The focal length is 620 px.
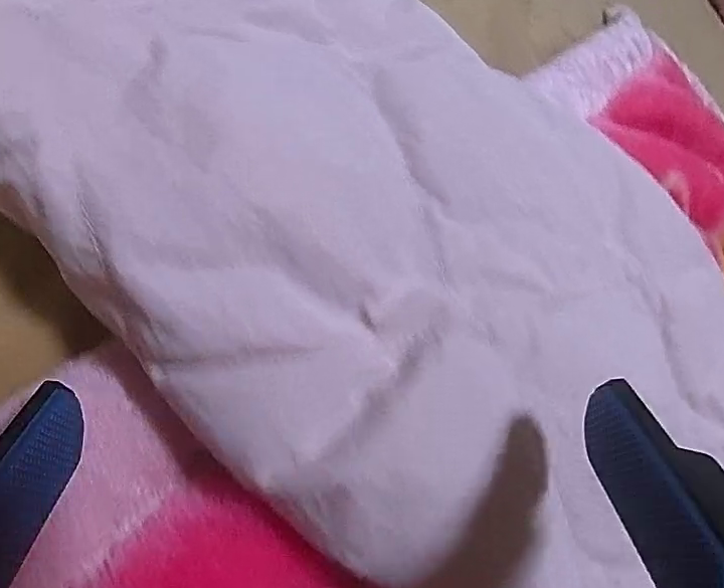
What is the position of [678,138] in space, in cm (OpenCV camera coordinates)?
(19.4, -8.9, 33.3)

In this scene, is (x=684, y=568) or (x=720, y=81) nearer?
(x=684, y=568)

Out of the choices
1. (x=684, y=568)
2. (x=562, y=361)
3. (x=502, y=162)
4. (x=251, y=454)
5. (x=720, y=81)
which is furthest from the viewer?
(x=720, y=81)

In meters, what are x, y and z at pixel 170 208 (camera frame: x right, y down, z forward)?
(-0.036, -0.016, 0.112)

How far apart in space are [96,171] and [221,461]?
61 millimetres

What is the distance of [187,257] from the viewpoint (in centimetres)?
11.1

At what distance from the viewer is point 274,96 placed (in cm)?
13.3

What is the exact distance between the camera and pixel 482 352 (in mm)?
135

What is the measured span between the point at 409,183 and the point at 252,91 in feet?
0.140

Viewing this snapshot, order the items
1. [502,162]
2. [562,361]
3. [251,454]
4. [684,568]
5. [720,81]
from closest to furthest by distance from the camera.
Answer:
[684,568]
[251,454]
[562,361]
[502,162]
[720,81]

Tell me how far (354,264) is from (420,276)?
16mm

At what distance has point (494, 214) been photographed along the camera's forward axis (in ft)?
0.510

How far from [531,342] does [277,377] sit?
0.062 metres

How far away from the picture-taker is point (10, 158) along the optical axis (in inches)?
3.97

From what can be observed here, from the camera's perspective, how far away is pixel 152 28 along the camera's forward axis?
0.122m

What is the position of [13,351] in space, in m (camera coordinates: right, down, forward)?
(-0.075, 0.014, 0.118)

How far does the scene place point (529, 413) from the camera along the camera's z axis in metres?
0.134

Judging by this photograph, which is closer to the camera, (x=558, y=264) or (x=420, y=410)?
(x=420, y=410)

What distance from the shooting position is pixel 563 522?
0.126 metres

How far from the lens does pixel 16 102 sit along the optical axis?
4.01 inches

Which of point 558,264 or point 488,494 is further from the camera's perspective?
point 558,264

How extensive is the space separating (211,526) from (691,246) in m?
0.194

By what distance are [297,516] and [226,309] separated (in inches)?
1.69
